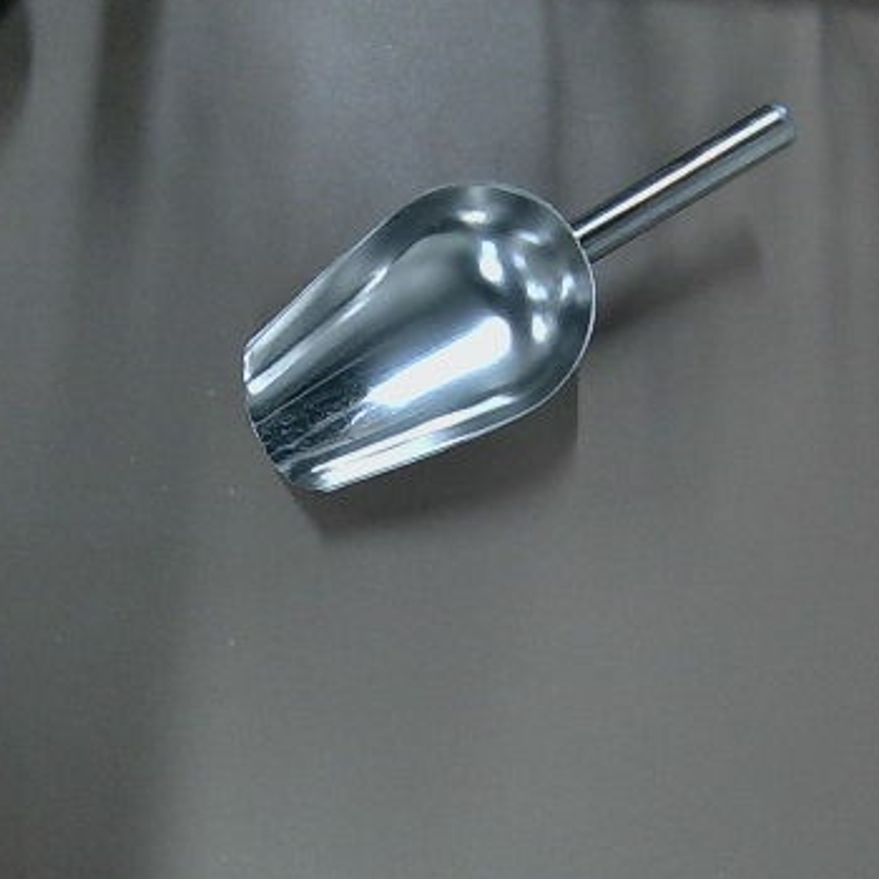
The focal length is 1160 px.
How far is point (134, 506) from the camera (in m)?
0.483
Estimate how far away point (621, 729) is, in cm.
47.3
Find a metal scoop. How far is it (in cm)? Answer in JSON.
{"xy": [448, 327], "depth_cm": 46.2}
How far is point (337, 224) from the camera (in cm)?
49.8
